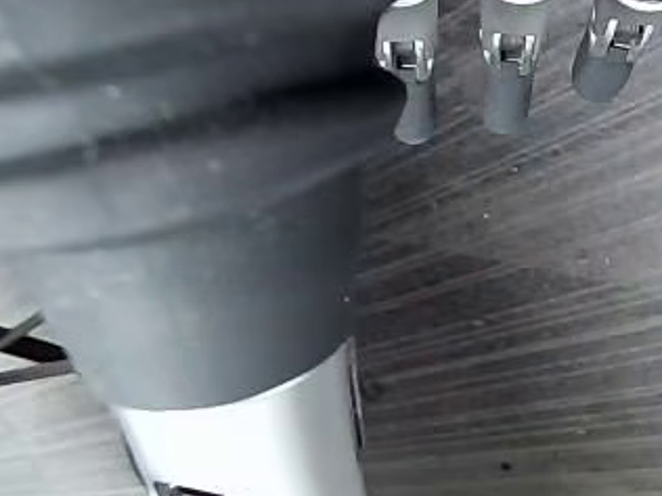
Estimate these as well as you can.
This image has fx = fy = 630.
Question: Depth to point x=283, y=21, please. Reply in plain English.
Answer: The distance from the camera to point x=283, y=21 is 4.7 centimetres.

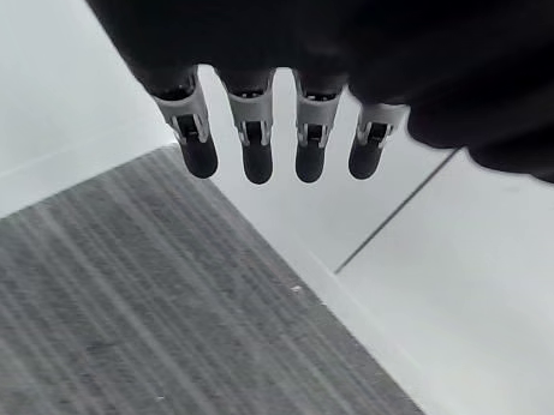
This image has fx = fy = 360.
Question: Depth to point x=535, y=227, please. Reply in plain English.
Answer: The distance from the camera to point x=535, y=227 is 27.5 centimetres.

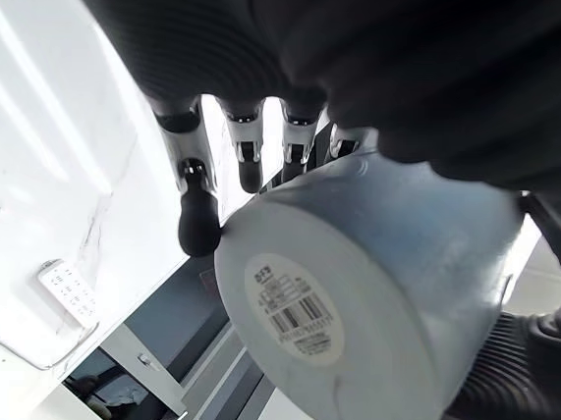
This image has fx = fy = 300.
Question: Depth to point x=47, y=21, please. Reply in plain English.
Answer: The distance from the camera to point x=47, y=21 is 52.7 centimetres.

